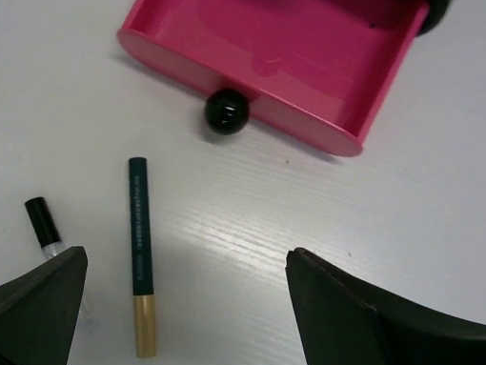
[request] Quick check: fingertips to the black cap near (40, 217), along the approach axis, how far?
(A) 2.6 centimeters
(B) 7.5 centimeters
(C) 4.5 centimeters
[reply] B
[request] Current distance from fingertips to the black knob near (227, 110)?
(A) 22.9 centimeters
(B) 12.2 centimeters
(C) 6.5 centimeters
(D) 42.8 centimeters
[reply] B
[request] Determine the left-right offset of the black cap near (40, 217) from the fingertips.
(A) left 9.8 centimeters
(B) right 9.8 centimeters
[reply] A
